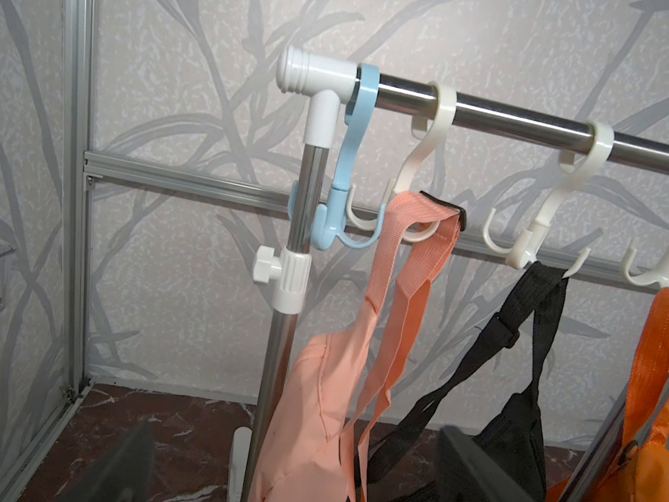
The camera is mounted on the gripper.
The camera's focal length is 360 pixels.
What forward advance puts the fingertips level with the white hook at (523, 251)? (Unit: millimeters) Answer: 227 mm
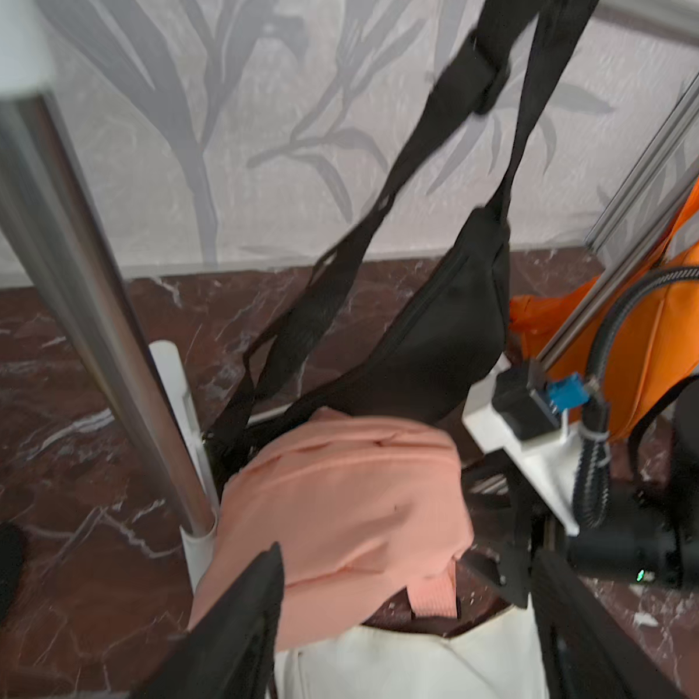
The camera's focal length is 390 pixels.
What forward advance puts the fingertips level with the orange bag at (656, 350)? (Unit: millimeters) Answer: 245 mm
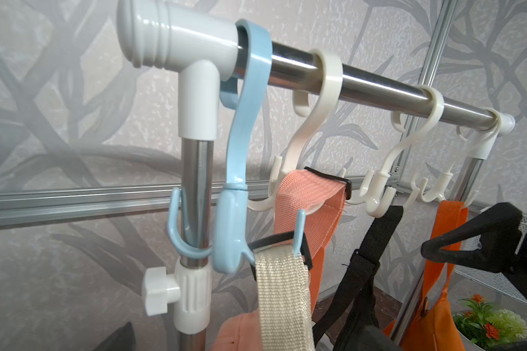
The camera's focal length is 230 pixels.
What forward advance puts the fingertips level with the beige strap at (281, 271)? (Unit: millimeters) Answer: 52 mm
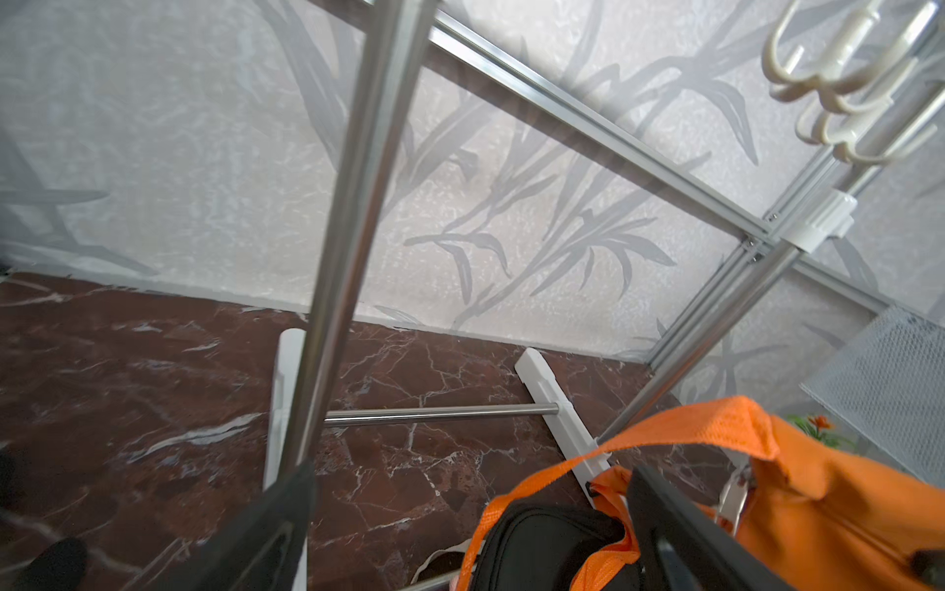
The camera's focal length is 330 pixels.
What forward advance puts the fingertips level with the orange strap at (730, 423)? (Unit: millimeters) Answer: 34 mm
